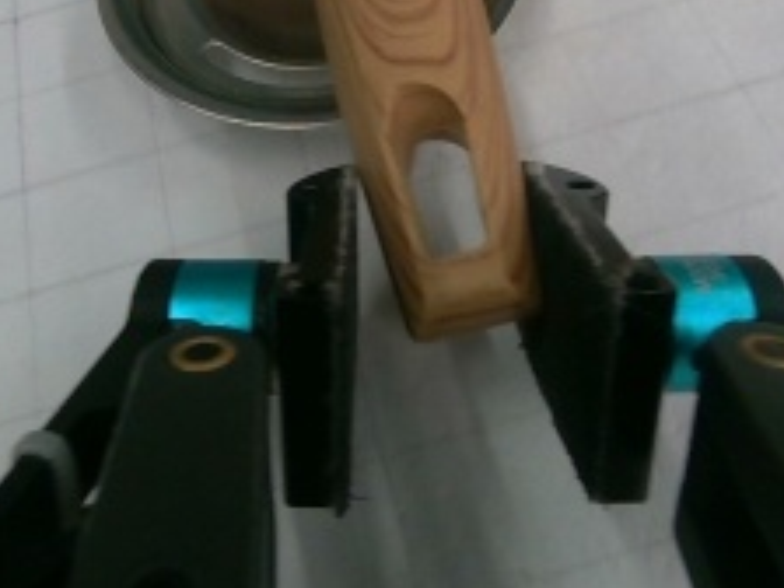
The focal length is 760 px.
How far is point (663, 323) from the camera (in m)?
0.068
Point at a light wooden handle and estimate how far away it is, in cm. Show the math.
Location: (404, 22)
Opposite edges: (333, 67), (489, 30)
Apparent size = sqrt((489 - 333)**2 + (67 - 30)**2) = 160 px
Physical size ~ 2.0 cm
Depth = focal length * physical size / apparent size = 760 * 2.0 / 160 = 9.5 cm
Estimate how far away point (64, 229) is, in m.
0.125
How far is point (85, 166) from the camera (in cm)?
13.0
